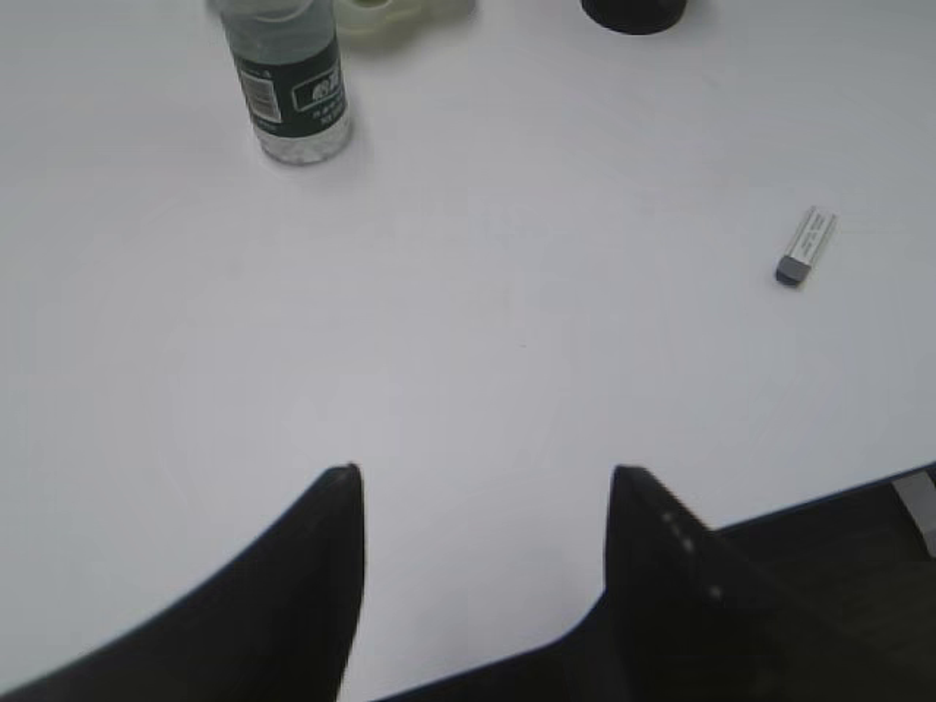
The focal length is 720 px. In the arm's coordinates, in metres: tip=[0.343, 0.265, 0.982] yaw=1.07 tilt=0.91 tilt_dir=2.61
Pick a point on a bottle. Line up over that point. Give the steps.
Bottle: pixel (281, 40)
Going straight down, the gripper lands at: (457, 665)
Error right in the image ≈ -0.094 m
Error up in the image ≈ 0.278 m
Image right, in the arm's axes = (cos(yaw), sin(yaw)) = (cos(1.07), sin(1.07)) = (0.480, 0.877)
Image up, in the arm's axes = (-sin(yaw), cos(yaw)) = (-0.877, 0.480)
Move = error right × image right + error up × image up = -0.094 × (0.480, 0.877) + 0.278 × (-0.877, 0.480) = (-0.289, 0.051) m
Target = tip + move = (0.343, 0.265) + (-0.289, 0.051) = (0.054, 0.316) m
Length of the move = √((-0.289)² + 0.051²) = 0.293 m
Lined up already (within 0.02 m)? 0.293 ≥ 0.02, so no
